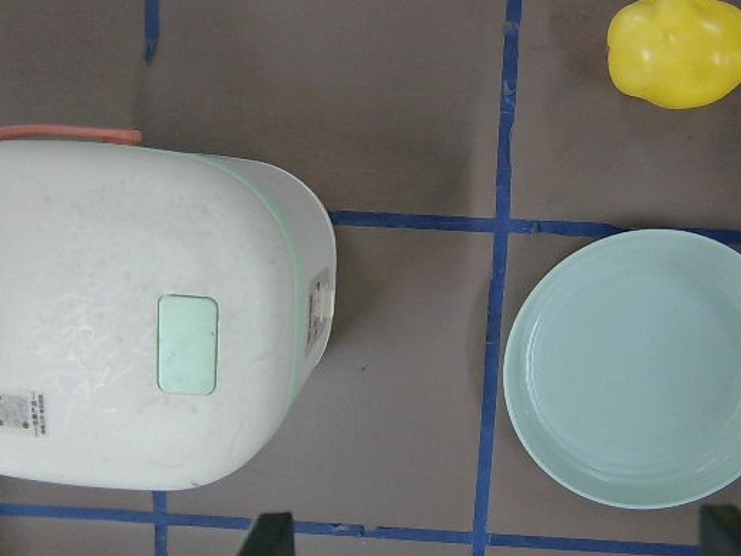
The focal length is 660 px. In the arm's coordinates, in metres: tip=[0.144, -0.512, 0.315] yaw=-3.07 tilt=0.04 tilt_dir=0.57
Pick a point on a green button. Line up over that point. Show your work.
Green button: at (187, 326)
Where the gripper would land: (478, 312)
Gap right in the image ~ -0.130 m
Gap up in the image ~ 0.026 m (measured in the arm's xy plane; from this camera angle, the point appears below the landing spot)
Image right, in the arm's axes = (cos(yaw), sin(yaw)) = (cos(-3.07), sin(-3.07)) = (-0.997, -0.072)
Image up, in the arm's axes = (-sin(yaw), cos(yaw)) = (0.072, -0.997)
Move = gap right * image right + gap up * image up = -0.130 * (-0.997, -0.072) + 0.026 * (0.072, -0.997) = (0.131, -0.017) m
Target = tip + move = (0.144, -0.512) + (0.131, -0.017) = (0.275, -0.529) m
Length of the move = sqrt(0.131**2 + (-0.017)**2) = 0.132 m
Already lined up (within 0.02 m)? 0.132 >= 0.02, so no
